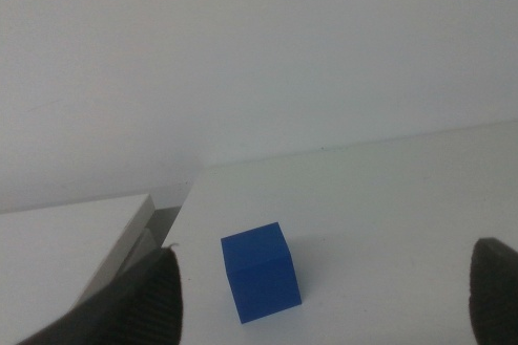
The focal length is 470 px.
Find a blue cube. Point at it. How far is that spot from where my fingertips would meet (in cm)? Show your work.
Where the fingertips would meet: at (330, 272), depth ~ 11.9 cm
Blue cube: at (260, 273), depth ~ 35.9 cm
Forward = object depth - fingertip depth = 35.9 - 11.9 = 24.0 cm
Right of the fingertips ~ -4.5 cm
Down from the fingertips ~ 5.8 cm
Total distance = sqrt(forward**2 + right**2 + down**2) = sqrt(24.0**2 + (-4.5)**2 + 5.8**2) = 25.1 cm
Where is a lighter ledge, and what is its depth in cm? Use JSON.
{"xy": [59, 245], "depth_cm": 54.0}
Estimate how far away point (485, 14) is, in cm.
56.6
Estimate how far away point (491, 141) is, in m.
0.59
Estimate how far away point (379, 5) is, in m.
0.56
